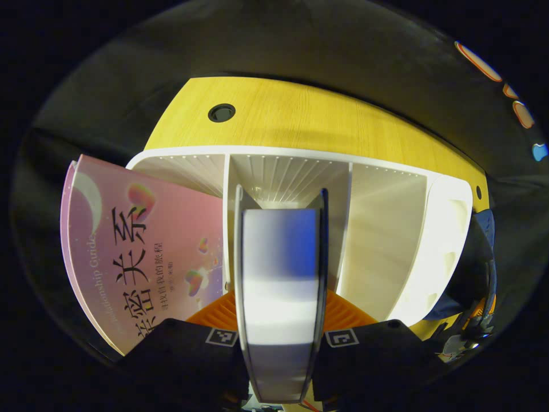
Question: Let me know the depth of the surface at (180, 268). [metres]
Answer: approximately 0.127 m

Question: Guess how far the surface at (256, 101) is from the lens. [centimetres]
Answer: approximately 31.1 cm

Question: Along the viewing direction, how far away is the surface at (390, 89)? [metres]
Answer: approximately 0.223 m

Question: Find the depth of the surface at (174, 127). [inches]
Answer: approximately 11.3 in

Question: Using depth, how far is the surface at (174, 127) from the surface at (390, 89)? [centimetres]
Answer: approximately 42.4 cm

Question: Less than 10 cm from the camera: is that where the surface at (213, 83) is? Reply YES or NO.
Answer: NO

